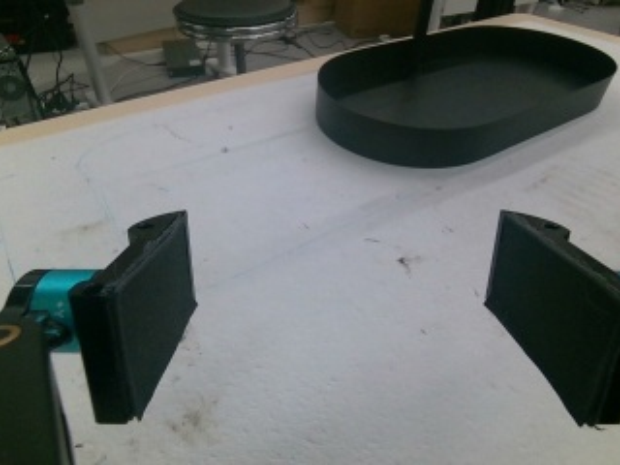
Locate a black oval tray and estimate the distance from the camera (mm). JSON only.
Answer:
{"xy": [475, 95], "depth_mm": 387}

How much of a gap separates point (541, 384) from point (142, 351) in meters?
0.162

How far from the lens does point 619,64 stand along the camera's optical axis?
0.459 metres

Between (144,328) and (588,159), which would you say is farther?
(588,159)

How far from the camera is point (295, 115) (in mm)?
347

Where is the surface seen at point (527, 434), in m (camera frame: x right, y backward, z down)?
(0.081, -0.156, 0.075)

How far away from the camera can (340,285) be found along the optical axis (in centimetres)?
20.9

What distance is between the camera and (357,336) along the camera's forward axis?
18.6cm

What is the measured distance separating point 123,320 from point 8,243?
0.666ft

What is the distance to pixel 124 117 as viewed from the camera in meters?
0.337

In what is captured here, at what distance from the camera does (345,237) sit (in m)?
0.235

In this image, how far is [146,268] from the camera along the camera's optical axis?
7.9 centimetres

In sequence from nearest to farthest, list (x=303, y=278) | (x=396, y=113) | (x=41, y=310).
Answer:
1. (x=41, y=310)
2. (x=303, y=278)
3. (x=396, y=113)

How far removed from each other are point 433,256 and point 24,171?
0.874ft

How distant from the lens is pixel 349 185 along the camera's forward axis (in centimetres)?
27.4

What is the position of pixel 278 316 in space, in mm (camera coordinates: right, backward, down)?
(-15, -194, 39)

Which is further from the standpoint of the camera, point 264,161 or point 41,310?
point 264,161

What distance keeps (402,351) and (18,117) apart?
60.80 inches
